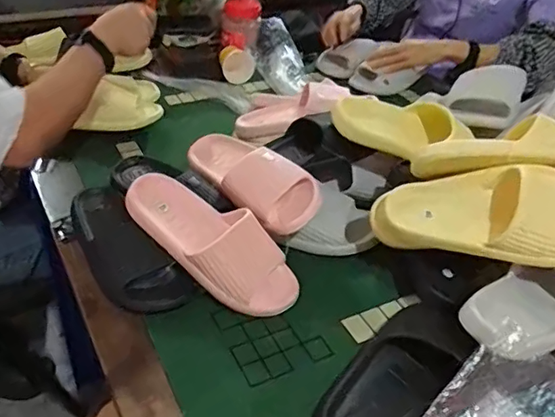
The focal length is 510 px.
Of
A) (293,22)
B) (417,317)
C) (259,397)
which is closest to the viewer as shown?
(259,397)

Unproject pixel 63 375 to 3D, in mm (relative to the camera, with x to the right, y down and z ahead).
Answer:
(-521, 407, 1169)

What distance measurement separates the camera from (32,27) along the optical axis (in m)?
1.038

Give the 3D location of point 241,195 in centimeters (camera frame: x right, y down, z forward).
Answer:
(-5.1, -1.8, 70.9)

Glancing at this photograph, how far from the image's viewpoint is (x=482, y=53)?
1195mm

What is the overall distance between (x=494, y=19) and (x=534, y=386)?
3.335ft

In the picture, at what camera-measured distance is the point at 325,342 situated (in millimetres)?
635

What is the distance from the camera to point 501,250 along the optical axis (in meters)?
0.621

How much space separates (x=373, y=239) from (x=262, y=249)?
17.8 cm

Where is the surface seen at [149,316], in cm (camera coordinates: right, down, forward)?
(-16.0, 13.5, 61.5)

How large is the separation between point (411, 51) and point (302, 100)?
0.385 meters

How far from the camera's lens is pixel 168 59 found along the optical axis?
1.182 meters

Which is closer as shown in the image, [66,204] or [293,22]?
[66,204]

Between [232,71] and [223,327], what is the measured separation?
688mm

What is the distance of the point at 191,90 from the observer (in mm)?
1086

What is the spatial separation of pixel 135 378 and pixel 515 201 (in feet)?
1.571

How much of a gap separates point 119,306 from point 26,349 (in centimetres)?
72.0

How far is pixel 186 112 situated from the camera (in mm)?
1022

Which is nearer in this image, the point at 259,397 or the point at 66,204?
the point at 259,397

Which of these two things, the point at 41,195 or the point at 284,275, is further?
the point at 41,195

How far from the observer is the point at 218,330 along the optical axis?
24.47 inches

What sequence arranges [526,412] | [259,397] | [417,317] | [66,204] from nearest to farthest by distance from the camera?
[526,412], [259,397], [417,317], [66,204]

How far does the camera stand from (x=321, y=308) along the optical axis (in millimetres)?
671
